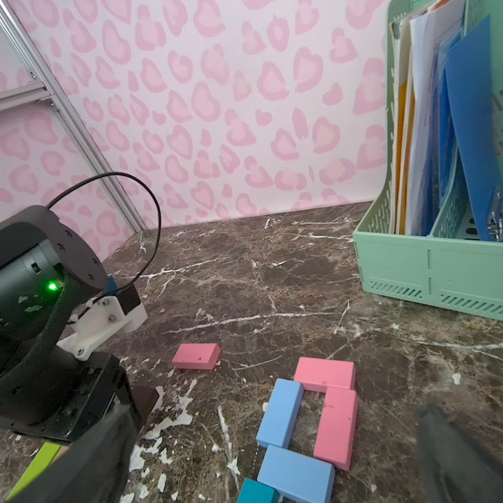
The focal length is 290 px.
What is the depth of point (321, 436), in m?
0.257
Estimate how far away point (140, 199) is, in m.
0.867
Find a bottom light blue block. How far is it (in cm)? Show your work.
Pixel: (299, 476)
Opposite edges: (261, 466), (331, 488)
Apparent size = √((331 − 261)² + (488 − 466)²) = 73 px
Real size ≈ 6.2 cm
Distance from the camera = focal length × real size / apparent size = 290 × 6.2 / 73 = 24.6 cm
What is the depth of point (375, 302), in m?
0.370
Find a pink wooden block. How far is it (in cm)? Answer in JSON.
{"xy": [197, 356], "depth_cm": 38.2}
